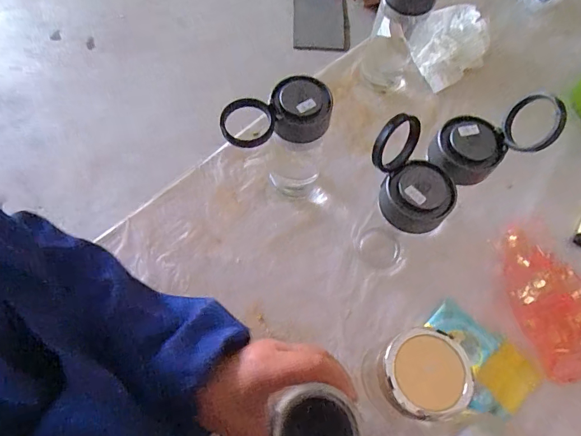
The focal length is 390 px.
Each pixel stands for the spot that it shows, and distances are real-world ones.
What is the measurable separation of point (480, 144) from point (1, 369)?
0.42 m

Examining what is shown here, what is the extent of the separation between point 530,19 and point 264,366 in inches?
29.42

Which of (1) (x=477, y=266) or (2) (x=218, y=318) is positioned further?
(1) (x=477, y=266)

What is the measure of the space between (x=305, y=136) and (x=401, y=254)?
0.21m

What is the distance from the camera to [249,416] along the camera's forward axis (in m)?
0.32

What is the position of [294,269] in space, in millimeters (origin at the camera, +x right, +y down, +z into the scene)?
(5, 68, 526)

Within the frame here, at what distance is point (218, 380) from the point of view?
32.1cm

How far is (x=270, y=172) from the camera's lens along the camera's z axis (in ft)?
1.86

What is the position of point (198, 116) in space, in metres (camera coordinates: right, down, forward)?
(-0.448, -0.492, 1.893)

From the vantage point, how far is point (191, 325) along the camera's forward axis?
0.36 metres

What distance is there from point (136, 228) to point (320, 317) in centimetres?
27.7

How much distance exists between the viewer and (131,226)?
1.764ft

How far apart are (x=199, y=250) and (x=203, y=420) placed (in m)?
0.24

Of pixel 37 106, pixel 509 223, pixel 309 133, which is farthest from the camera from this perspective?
pixel 37 106

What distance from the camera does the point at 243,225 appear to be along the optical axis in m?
0.54

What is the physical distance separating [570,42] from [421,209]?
574 millimetres

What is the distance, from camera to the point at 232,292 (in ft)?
1.67

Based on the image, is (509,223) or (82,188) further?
(82,188)

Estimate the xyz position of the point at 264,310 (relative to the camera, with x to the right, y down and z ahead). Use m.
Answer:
(-0.034, 0.119, 0.507)

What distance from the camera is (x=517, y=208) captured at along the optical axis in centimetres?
56.4

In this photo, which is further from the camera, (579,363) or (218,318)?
(579,363)

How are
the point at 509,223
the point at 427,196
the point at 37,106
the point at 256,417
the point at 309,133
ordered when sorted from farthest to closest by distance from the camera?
the point at 37,106 → the point at 509,223 → the point at 309,133 → the point at 427,196 → the point at 256,417

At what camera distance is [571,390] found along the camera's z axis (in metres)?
0.46
